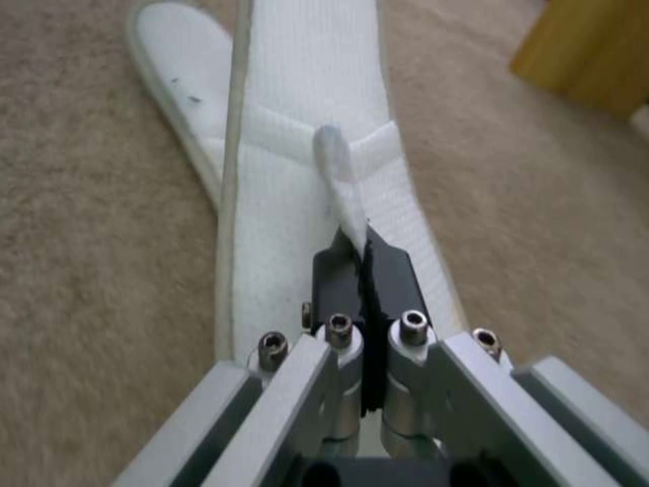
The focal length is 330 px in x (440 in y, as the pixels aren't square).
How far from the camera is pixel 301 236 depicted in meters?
0.165

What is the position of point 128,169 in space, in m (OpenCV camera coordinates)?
(-0.120, -0.034, 0.199)

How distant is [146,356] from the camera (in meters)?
0.154

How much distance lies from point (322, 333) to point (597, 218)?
1.615ft

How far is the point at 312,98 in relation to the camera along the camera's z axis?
0.192 meters

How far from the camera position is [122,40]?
0.254 meters

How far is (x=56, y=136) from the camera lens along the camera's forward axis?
0.192 metres

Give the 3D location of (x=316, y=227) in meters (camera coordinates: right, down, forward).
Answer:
(-0.004, -0.006, 0.166)

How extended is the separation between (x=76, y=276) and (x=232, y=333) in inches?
3.12

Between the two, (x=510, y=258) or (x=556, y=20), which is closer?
(x=510, y=258)

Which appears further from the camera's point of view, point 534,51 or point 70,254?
point 534,51

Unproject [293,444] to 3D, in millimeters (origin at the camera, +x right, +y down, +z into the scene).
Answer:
(-6, 29, 64)

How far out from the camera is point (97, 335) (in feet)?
0.493

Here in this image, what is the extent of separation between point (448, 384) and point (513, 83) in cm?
63.6

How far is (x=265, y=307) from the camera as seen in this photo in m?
0.160

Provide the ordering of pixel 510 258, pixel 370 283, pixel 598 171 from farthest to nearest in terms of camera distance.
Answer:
pixel 598 171
pixel 510 258
pixel 370 283

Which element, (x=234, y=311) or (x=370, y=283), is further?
(x=234, y=311)

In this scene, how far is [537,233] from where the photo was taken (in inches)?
13.77

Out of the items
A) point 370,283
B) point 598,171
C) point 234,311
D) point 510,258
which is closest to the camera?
point 370,283

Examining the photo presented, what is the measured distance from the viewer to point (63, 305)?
0.496 ft

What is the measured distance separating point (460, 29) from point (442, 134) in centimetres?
34.1

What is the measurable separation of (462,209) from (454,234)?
0.115 feet

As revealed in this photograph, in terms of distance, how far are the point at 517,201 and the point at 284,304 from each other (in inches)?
12.58
